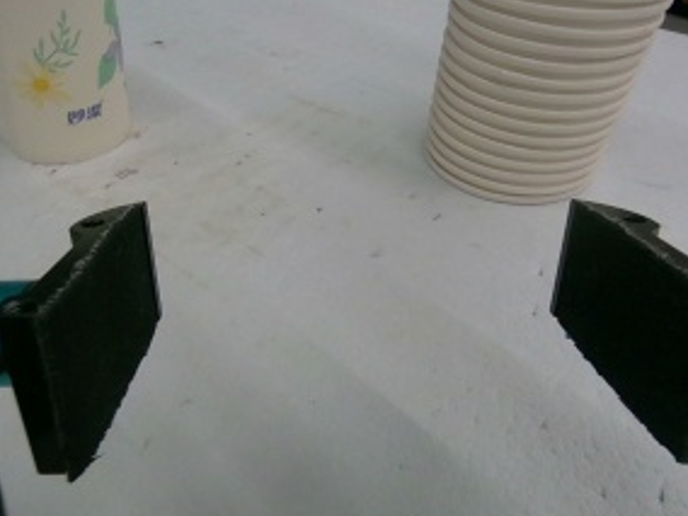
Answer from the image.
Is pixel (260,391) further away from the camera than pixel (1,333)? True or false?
True
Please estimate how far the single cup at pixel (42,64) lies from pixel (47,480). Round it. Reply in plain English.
About 6 inches.
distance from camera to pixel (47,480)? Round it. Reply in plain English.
Pixel (47,480) sits about 5 inches away.
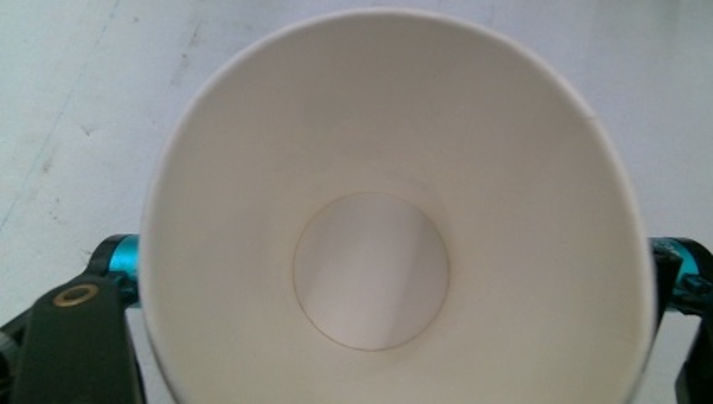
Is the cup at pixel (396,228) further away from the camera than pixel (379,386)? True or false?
True
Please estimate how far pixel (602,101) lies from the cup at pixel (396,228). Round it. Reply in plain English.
About 4 inches.
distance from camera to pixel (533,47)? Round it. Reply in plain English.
Pixel (533,47) sits about 6 inches away.
